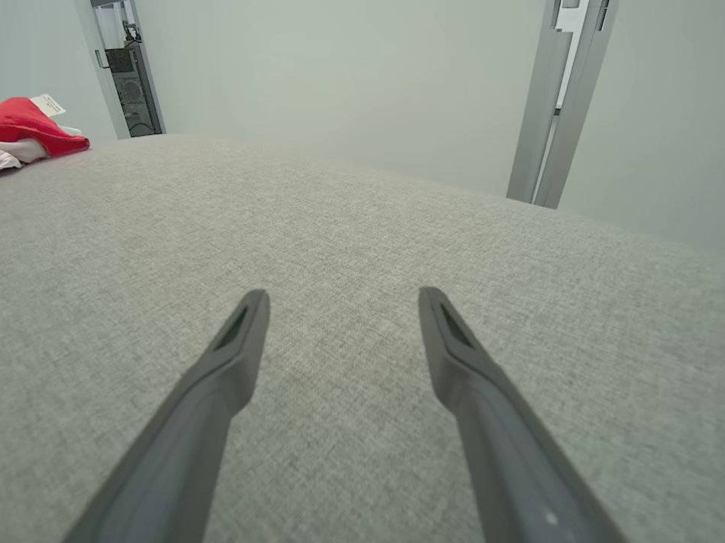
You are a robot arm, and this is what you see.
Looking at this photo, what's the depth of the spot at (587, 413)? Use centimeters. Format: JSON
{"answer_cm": 11.0}
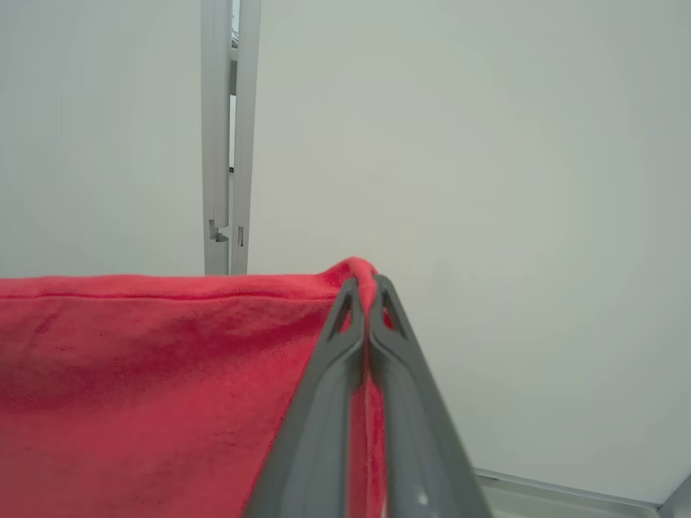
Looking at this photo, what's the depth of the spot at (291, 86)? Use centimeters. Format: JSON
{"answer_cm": 49.9}
